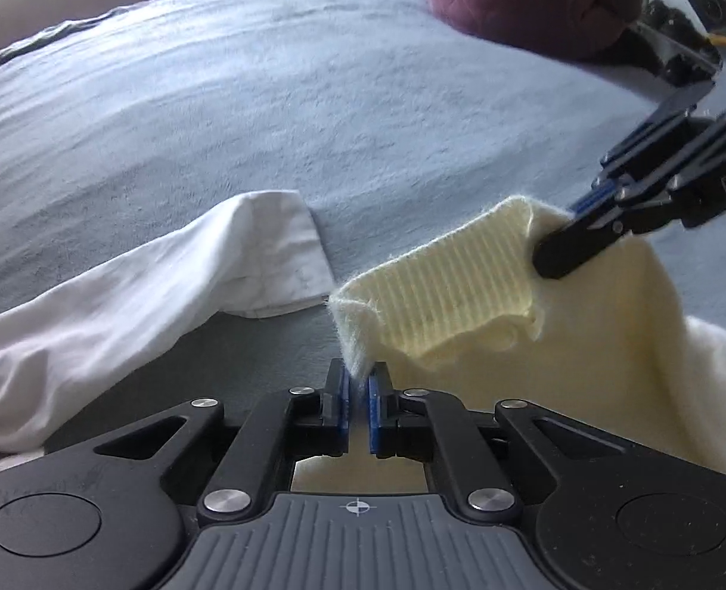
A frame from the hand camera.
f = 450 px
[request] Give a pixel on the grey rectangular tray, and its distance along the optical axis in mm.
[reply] can't see any grey rectangular tray
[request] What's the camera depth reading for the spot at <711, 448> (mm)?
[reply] 192 mm
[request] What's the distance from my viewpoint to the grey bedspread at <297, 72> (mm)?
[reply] 497 mm
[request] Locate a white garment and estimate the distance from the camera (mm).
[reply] <215, 263>, 258 mm
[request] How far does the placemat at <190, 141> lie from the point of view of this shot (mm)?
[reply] not visible
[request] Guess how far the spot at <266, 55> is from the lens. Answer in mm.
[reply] 535 mm
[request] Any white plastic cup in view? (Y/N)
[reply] N
